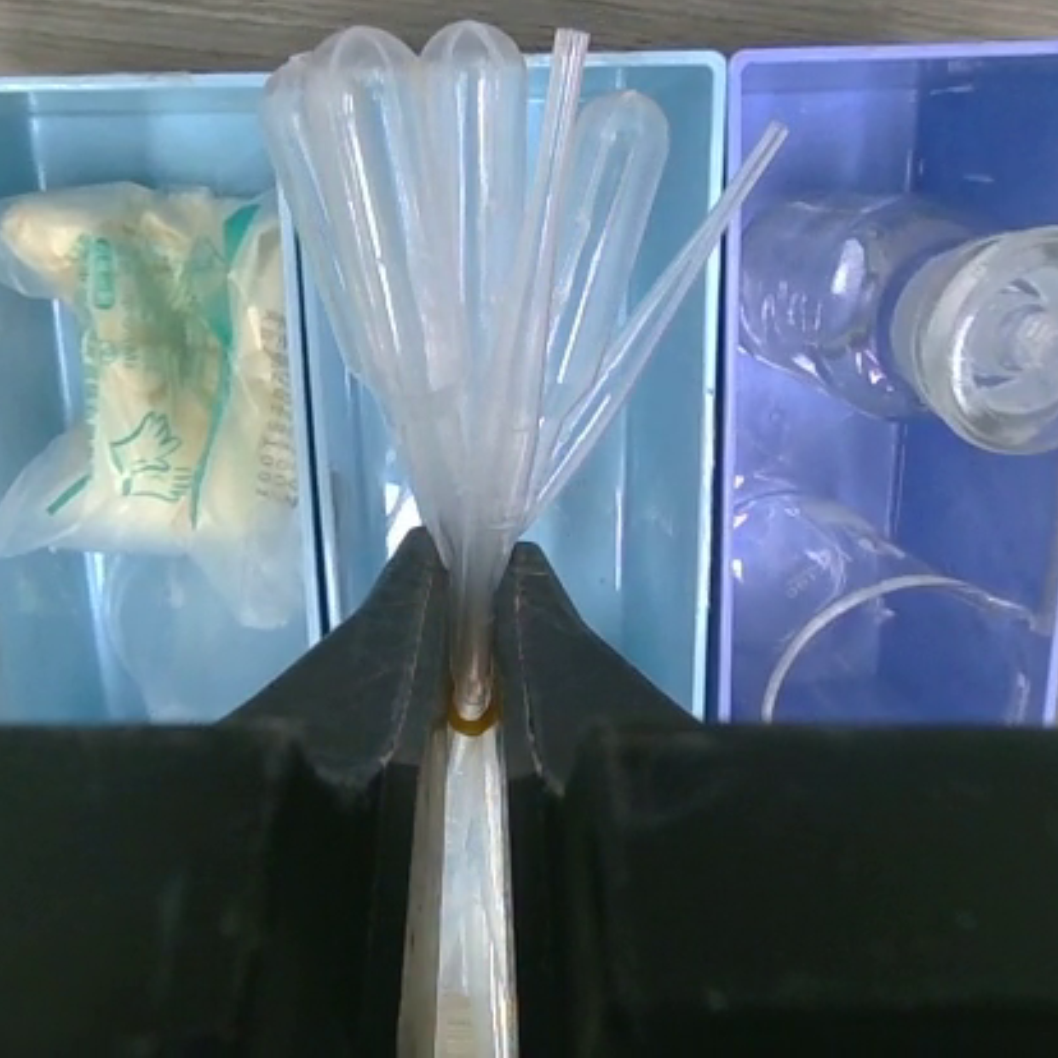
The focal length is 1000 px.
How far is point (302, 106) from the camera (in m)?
0.126
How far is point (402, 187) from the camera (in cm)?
13.0
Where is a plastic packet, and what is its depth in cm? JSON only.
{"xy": [177, 458], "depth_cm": 21.3}
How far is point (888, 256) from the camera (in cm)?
19.0
